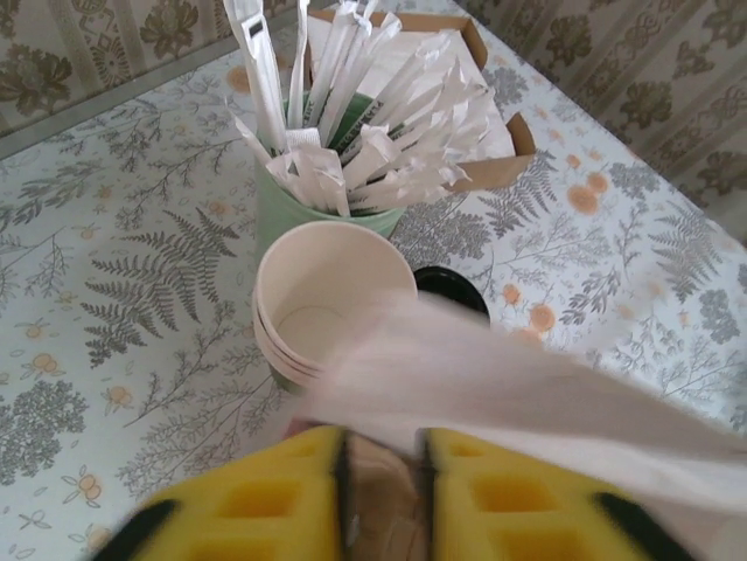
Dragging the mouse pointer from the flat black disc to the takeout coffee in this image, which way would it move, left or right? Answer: Left
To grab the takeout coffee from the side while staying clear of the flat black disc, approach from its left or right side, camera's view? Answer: Left
